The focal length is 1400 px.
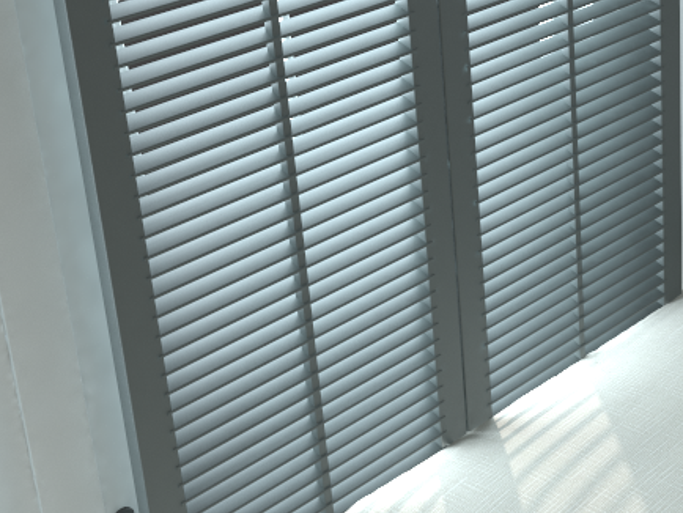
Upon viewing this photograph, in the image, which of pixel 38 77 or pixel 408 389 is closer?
pixel 38 77

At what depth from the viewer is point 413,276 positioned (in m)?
1.53

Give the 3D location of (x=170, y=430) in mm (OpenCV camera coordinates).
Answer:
(-160, 162, 1341)

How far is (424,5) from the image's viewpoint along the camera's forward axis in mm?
1420

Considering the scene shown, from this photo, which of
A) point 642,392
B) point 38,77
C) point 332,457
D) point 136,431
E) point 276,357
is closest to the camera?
point 38,77

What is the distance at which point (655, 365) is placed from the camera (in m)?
1.68

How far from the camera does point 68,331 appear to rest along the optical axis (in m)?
1.30

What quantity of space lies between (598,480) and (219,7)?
0.64 metres

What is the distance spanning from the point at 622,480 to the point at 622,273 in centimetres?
39

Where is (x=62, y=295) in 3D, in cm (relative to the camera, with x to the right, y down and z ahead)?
(-25, 3, 128)

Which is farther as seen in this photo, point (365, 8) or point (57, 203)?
point (365, 8)

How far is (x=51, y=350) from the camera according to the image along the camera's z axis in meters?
1.29

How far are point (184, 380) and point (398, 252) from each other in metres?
0.29

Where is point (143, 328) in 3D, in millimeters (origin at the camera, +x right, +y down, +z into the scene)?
(-179, 64, 1286)

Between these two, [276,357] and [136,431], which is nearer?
[136,431]

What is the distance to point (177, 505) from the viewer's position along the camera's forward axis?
1.37 m

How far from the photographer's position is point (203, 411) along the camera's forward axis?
136 centimetres

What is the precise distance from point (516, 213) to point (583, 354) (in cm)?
26

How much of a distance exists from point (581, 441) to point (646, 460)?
8cm

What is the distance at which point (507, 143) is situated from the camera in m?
1.59

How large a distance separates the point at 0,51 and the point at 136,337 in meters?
0.29

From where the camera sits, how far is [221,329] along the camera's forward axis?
54.0 inches

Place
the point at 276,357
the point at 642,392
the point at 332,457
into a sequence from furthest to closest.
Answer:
the point at 642,392
the point at 332,457
the point at 276,357
